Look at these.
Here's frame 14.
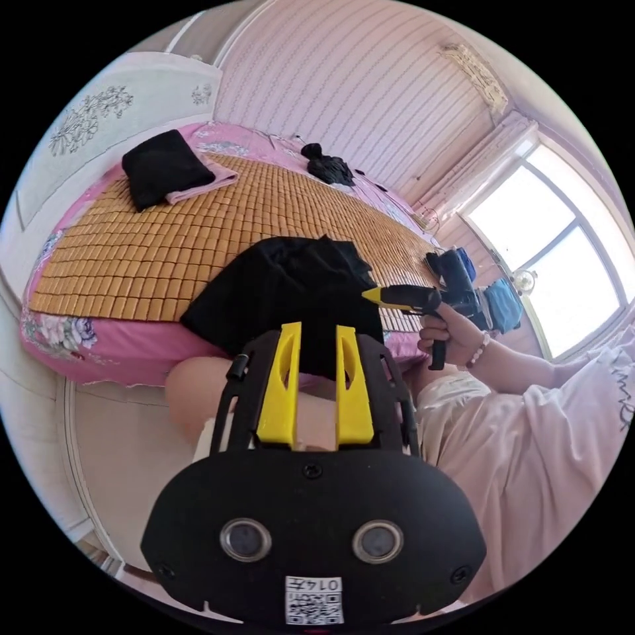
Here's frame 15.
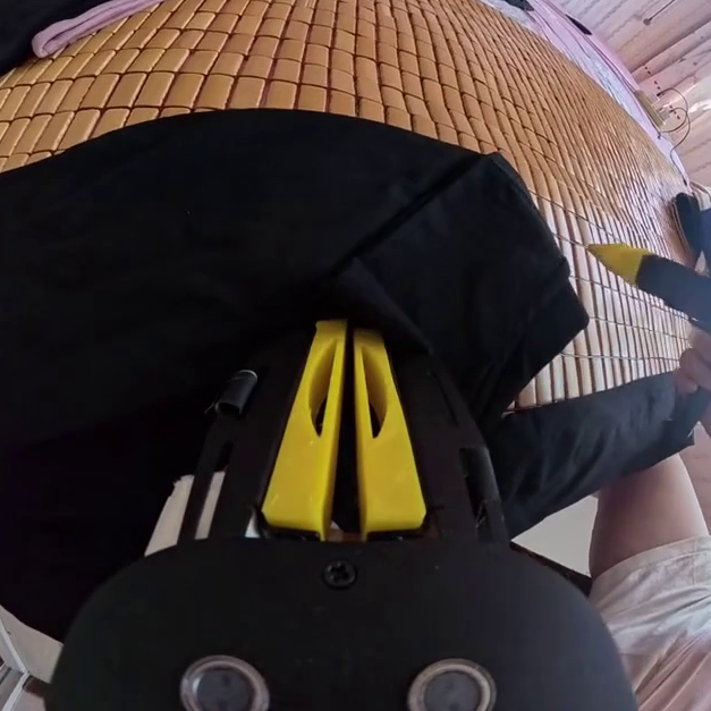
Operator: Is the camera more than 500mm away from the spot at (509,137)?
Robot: no
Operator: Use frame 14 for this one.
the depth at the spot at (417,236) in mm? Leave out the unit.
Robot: 1110
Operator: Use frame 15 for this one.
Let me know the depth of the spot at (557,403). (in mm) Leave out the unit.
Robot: 218
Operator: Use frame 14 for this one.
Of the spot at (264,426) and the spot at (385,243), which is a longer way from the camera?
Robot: spot at (385,243)
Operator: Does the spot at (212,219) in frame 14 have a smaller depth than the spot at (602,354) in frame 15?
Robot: no
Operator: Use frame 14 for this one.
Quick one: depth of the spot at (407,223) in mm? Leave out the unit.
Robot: 1194
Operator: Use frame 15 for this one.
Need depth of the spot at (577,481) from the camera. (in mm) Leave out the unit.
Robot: 234
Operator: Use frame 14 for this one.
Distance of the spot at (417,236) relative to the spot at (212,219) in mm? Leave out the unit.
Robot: 1254
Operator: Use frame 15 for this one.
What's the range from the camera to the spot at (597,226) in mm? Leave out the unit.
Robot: 296
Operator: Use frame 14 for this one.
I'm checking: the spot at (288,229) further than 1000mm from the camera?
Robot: no
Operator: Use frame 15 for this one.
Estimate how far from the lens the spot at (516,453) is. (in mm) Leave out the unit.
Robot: 196
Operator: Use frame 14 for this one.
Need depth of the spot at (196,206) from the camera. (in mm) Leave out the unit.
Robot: 339
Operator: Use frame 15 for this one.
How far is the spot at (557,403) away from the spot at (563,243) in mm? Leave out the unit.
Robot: 156
